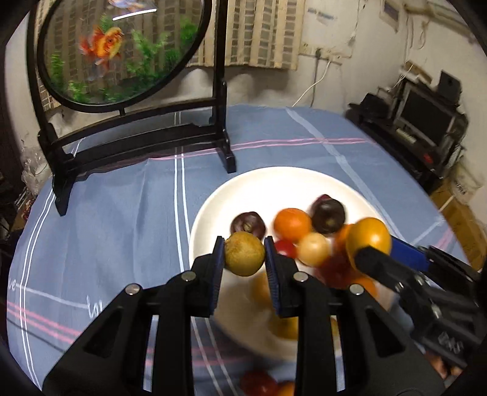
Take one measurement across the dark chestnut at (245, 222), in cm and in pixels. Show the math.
Actual size ≈ 3.9 cm
Edges: (233, 220), (266, 227)
Apparent size = √((266 - 233)² + (227 - 220)²) = 34 px
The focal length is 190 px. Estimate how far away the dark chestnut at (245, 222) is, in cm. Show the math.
Distance = focal length × actual size / apparent size = 190 × 3.9 / 34 = 21.8 cm
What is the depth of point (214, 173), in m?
0.316
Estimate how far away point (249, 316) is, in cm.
15.0
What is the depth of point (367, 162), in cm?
35.1
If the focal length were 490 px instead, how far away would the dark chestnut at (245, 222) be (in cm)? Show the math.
Distance = focal length × actual size / apparent size = 490 × 3.9 / 34 = 56.2 cm
